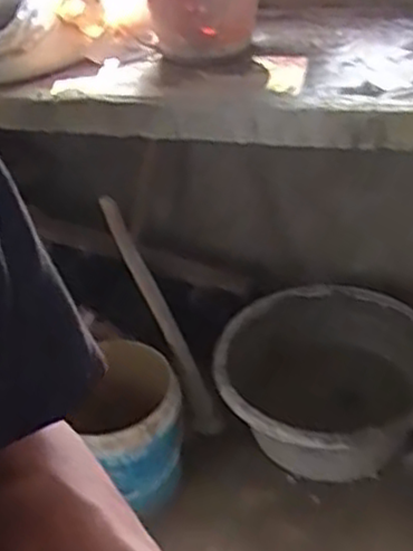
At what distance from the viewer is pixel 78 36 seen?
1.442 meters

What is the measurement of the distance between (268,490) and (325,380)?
0.273 meters

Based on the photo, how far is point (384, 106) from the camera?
120.9cm

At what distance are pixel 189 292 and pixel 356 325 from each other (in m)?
0.427

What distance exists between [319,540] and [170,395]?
0.438 metres

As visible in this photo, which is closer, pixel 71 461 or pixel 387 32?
pixel 71 461

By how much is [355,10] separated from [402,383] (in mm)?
796

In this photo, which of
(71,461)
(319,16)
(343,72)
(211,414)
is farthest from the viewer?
(211,414)

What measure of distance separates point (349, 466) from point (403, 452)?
22.1 cm

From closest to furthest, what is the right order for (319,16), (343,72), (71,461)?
1. (71,461)
2. (343,72)
3. (319,16)

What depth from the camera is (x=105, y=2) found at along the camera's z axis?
4.655 ft

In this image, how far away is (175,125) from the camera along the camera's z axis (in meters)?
1.344

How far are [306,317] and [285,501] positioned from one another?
42.9 cm

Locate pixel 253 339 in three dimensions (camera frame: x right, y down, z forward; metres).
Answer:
(0.113, 0.151, 1.831)

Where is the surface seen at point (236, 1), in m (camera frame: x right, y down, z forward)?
(0.051, -0.467, 1.269)

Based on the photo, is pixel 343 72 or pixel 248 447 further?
pixel 248 447

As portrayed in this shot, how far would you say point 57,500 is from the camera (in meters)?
0.400

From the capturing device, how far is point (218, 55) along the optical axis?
4.405 feet

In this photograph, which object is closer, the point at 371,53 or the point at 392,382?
the point at 371,53

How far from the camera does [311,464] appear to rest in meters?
1.637

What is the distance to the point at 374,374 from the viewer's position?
5.616 ft

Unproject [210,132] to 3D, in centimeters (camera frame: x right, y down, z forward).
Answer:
(0.7, -25.2, 132.3)

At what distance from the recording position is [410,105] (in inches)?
47.85
